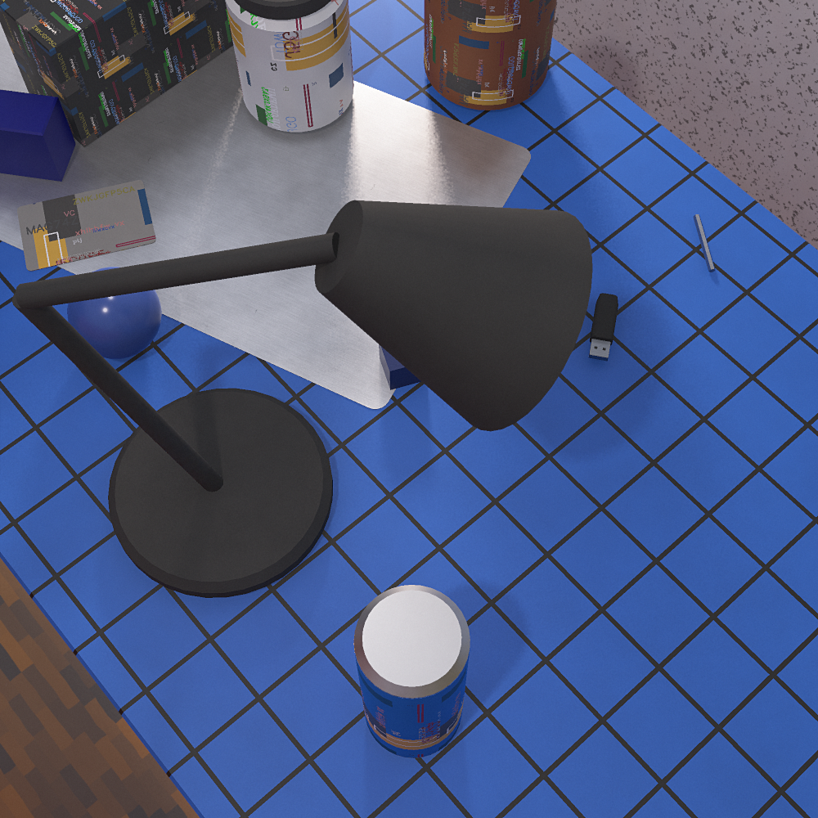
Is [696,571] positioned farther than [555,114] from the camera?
No

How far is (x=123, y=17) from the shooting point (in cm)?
80.7

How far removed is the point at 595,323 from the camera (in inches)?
30.87

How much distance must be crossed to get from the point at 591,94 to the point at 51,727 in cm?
103.4

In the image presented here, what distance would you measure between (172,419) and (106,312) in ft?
0.242

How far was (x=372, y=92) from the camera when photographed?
2.904 ft

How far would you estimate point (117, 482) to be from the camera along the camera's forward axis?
727mm

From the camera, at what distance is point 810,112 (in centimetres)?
108.3

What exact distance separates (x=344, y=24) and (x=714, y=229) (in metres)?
0.278

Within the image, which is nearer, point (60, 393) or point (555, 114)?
point (60, 393)

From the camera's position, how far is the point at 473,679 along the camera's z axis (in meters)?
0.690

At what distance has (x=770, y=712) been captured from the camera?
0.681 meters

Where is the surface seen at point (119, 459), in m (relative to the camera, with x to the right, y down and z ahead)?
(-0.171, 0.030, 0.736)

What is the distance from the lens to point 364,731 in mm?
677

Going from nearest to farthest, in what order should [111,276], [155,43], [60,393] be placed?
[111,276] → [60,393] → [155,43]

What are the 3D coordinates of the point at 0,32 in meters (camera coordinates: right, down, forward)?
(-0.300, -0.276, 0.914)

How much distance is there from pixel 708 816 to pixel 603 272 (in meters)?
0.344

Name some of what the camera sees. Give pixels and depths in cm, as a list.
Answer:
- ball [118,322]: 74.2 cm
- plug [603,326]: 78.2 cm
